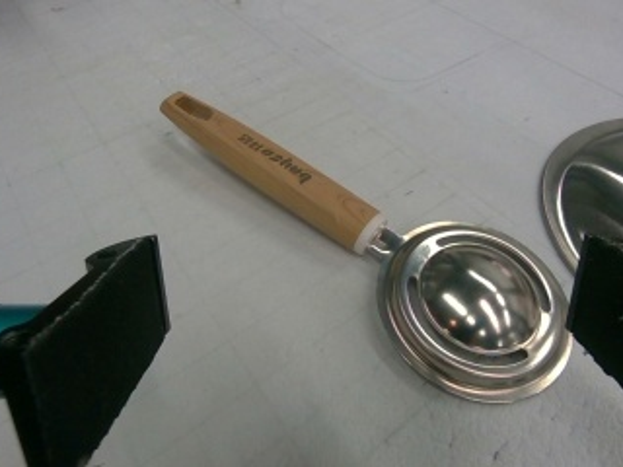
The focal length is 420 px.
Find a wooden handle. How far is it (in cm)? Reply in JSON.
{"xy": [265, 164], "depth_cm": 17.8}
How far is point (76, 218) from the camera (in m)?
0.19
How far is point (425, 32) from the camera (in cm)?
28.6
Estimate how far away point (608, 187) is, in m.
0.18
